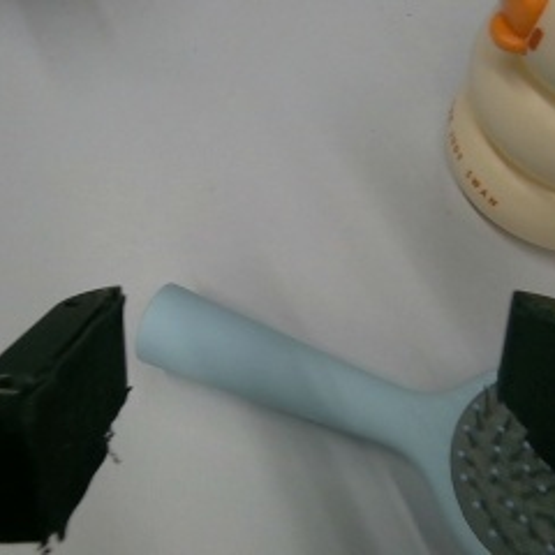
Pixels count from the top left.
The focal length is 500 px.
To tow the hairbrush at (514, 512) toward the nearer side edge of the picture, do you pull it right?
Options: yes | no
Answer:
yes
Does the right side of the frame lie nearer to the hairbrush than the left side does?
Options: no | yes
Answer:
yes
